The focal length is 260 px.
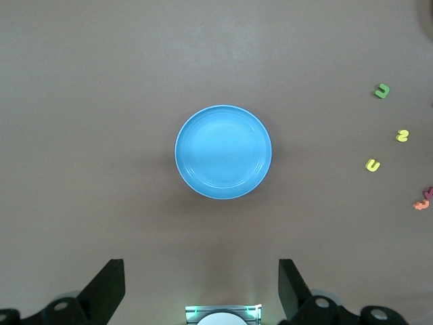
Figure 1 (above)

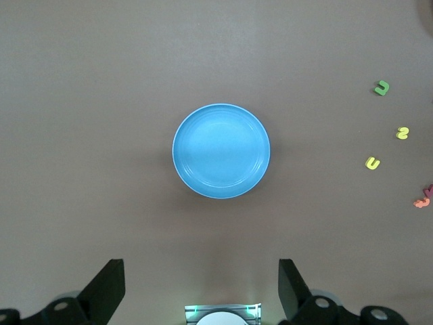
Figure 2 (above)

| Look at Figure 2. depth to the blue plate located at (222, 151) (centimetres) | 54.7 |
